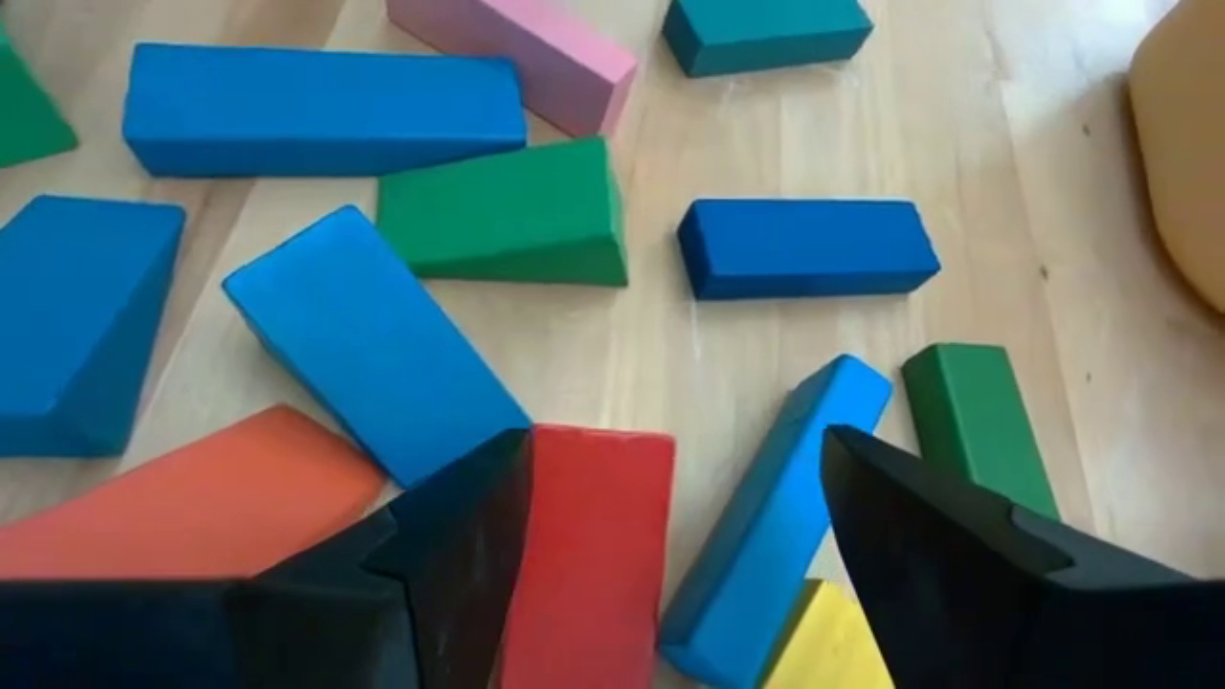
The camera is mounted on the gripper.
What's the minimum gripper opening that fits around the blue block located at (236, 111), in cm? It measures about 3.1 cm.
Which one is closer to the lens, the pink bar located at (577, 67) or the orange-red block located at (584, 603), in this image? The nearer one is the orange-red block.
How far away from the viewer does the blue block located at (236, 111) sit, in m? The depth is 0.143 m.
